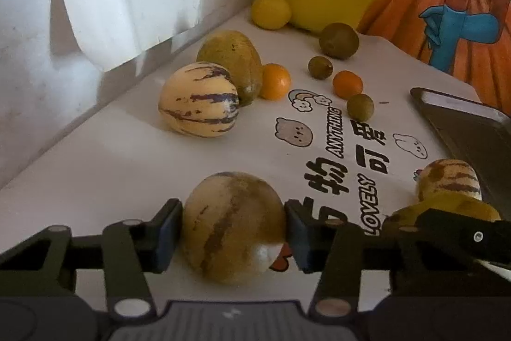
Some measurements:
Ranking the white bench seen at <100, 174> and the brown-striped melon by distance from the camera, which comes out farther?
That's the white bench.
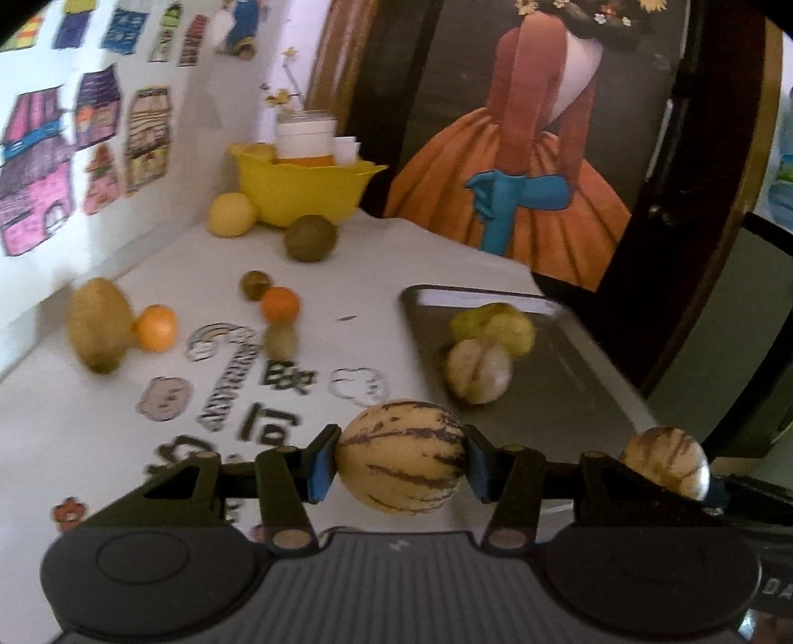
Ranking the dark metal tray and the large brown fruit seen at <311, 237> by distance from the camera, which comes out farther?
That's the large brown fruit.
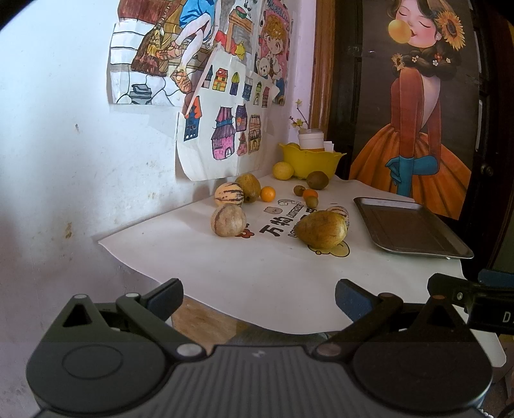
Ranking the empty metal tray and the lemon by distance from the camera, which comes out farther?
That's the lemon.
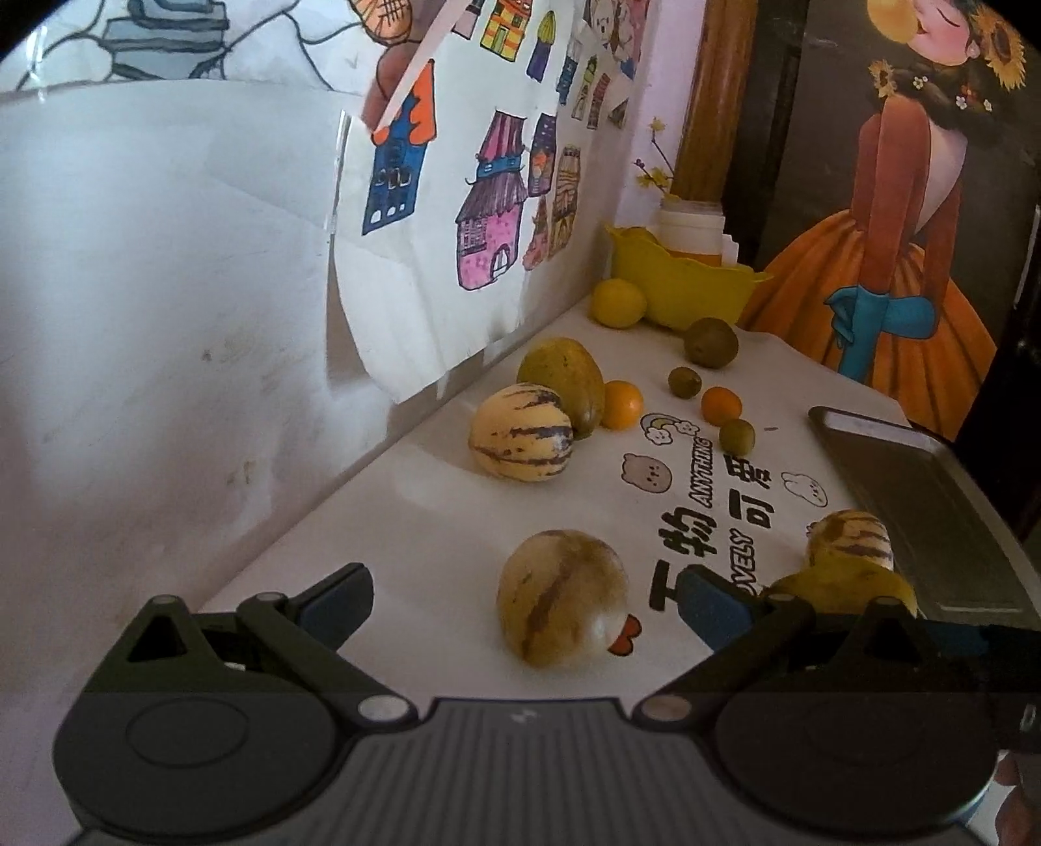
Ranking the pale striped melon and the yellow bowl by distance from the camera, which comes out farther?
That's the yellow bowl.
